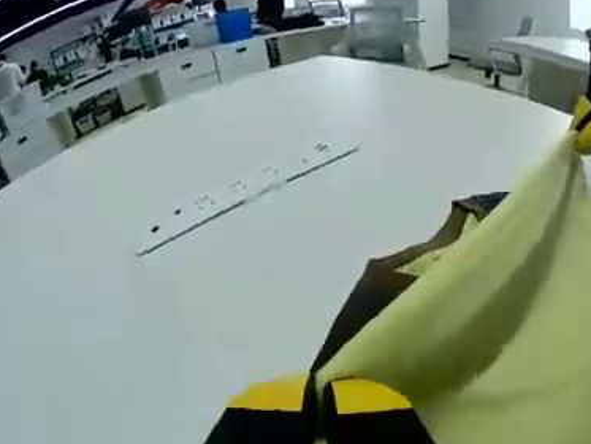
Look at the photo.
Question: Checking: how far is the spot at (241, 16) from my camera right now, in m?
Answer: 2.106 m.

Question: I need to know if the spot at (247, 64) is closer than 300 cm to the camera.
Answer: Yep.

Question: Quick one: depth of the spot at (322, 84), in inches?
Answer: 27.7 in.

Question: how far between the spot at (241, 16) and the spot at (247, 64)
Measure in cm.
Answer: 40.5 cm.

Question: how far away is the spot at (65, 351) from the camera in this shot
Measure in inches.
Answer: 8.5 in.

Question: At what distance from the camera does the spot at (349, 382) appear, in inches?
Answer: 4.2 in.

